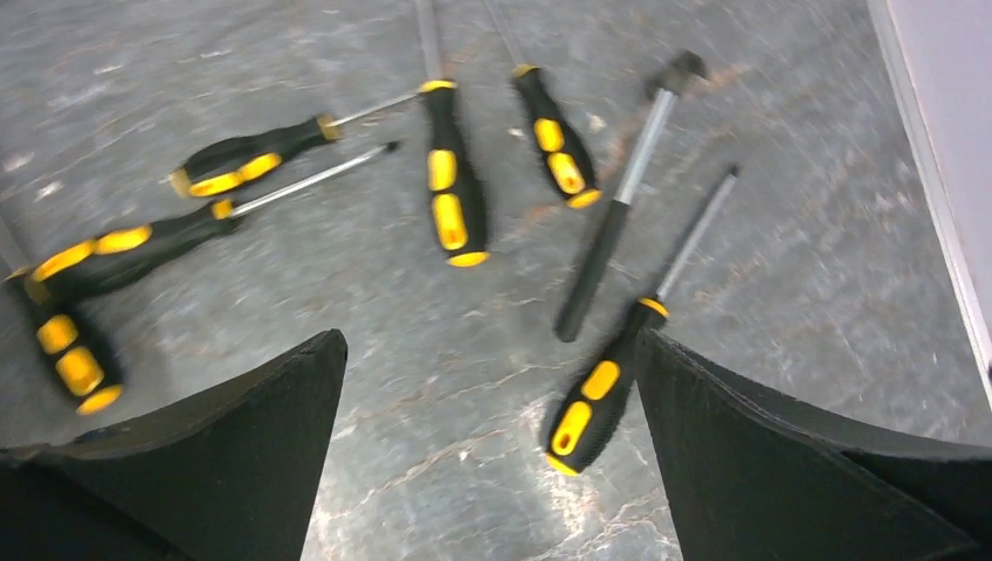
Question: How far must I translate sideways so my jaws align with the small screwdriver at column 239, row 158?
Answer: The lateral shift required before the jaws line up with the small screwdriver at column 239, row 158 is 13.3 cm left.

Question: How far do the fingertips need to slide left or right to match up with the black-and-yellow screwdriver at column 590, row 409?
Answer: The TCP must translate sideways to align with the black-and-yellow screwdriver at column 590, row 409, by 5.0 cm right.

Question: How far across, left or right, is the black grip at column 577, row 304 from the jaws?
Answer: The left/right displacement of the black grip at column 577, row 304 relative to the tool tip is 4.7 cm right.

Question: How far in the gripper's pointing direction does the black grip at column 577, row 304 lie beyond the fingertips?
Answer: Counting only the direction the gripper points, the black grip at column 577, row 304 is ahead of the jaw tips by 8.5 cm.

